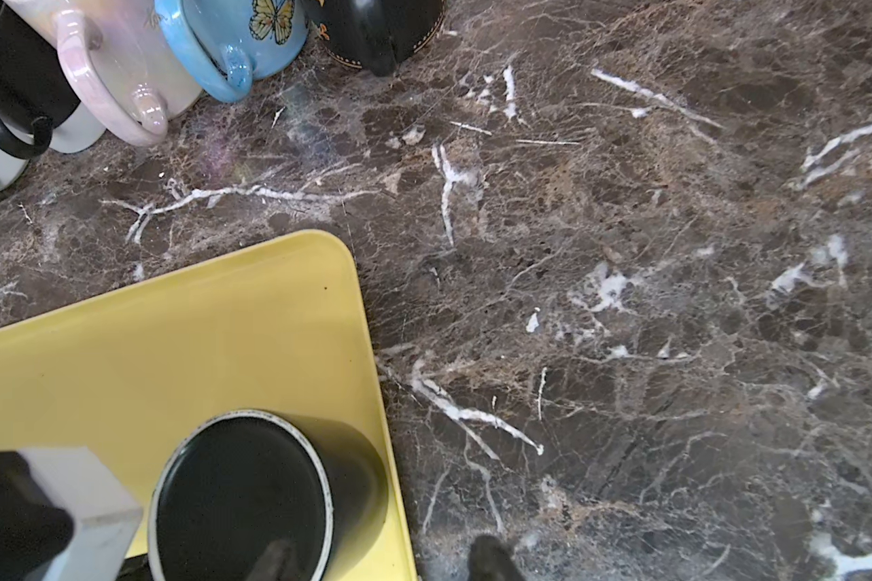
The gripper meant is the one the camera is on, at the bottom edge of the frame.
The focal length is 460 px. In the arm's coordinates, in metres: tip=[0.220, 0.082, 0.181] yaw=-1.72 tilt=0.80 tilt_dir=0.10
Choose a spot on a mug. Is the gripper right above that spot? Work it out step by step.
Mug: at (241, 505)
Going straight down, the gripper lands at: (454, 493)
Offset right in the image ≈ -0.072 m
Offset up in the image ≈ 0.002 m
Image right, in the arm's axes = (cos(yaw), sin(yaw)) = (cos(-1.72), sin(-1.72)) = (-0.149, -0.989)
Image up, in the arm's axes = (-sin(yaw), cos(yaw)) = (0.989, -0.149)
Move = offset right × image right + offset up × image up = -0.072 × (-0.149, -0.989) + 0.002 × (0.989, -0.149) = (0.013, 0.071) m
Target = tip + move = (0.220, 0.082) + (0.013, 0.071) = (0.233, 0.153) m
Distance to move = √(0.013² + 0.071²) = 0.072 m
Lined up (within 0.02 m)? 0.072 ≥ 0.02, so no
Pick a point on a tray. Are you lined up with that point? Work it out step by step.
Tray: at (84, 379)
Going straight down, the gripper lands at: (454, 493)
Offset right in the image ≈ -0.257 m
Offset up in the image ≈ 0.068 m
Image right, in the arm's axes = (cos(yaw), sin(yaw)) = (cos(-1.72), sin(-1.72)) = (-0.149, -0.989)
Image up, in the arm's axes = (-sin(yaw), cos(yaw)) = (0.989, -0.149)
Move = offset right × image right + offset up × image up = -0.257 × (-0.149, -0.989) + 0.068 × (0.989, -0.149) = (0.106, 0.244) m
Target = tip + move = (0.220, 0.082) + (0.106, 0.244) = (0.326, 0.326) m
Distance to move = √(0.106² + 0.244²) = 0.266 m
Lined up (within 0.02 m)? 0.266 ≥ 0.02, so no
